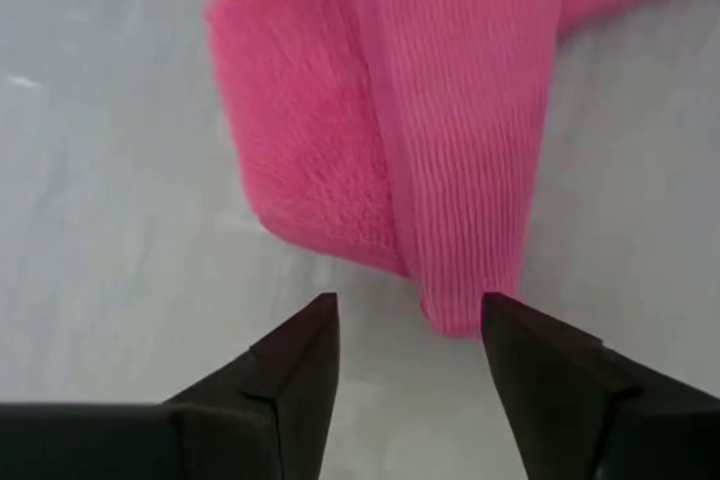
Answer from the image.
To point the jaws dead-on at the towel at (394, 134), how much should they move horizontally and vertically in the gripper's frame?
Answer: 0.003 m to the left, then 0.042 m up
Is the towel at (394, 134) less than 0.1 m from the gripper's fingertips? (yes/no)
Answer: yes
